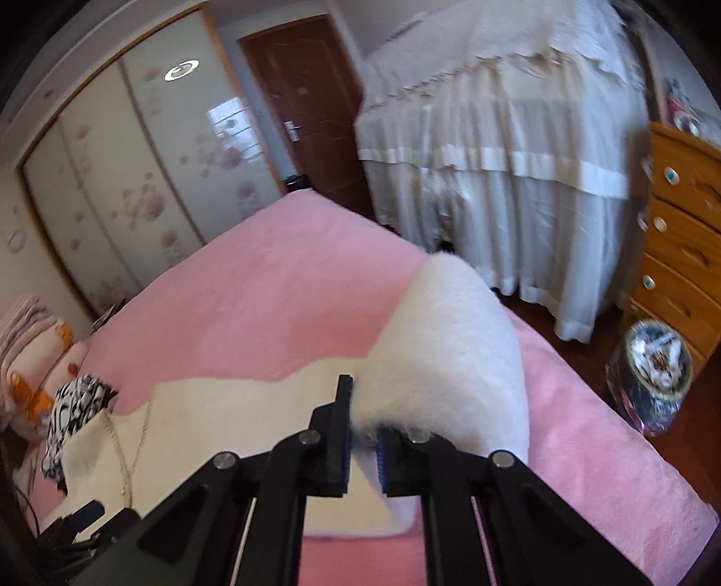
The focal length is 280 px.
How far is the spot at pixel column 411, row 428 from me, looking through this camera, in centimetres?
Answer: about 8.1 cm
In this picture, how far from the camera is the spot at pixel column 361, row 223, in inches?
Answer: about 23.5 in
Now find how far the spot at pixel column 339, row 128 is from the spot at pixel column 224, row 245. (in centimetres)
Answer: about 193.0 cm
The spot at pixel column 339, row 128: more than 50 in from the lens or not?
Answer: yes
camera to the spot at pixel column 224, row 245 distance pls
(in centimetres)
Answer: about 102.5 cm
